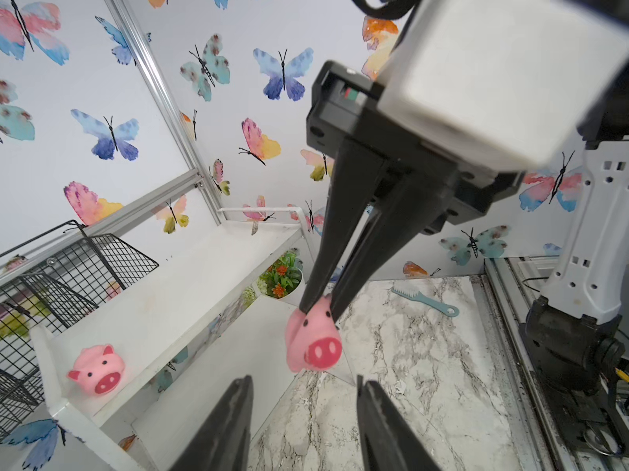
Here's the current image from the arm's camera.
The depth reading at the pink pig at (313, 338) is 0.110 m.
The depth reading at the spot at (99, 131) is 0.547 m.
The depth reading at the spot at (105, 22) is 0.581 m.
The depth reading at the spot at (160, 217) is 0.658 m.
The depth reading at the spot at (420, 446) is 0.064 m.
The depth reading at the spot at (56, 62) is 0.490 m.
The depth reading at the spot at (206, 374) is 0.422 m.
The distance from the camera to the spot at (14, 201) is 0.418 m.
